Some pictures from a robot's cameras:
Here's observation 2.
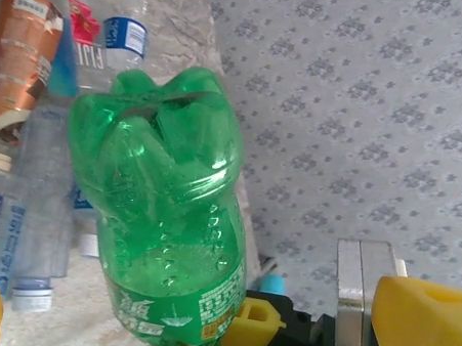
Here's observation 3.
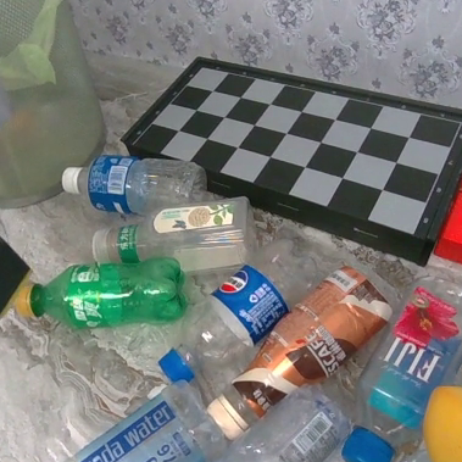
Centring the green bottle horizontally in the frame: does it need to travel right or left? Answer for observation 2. right
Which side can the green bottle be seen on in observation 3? left
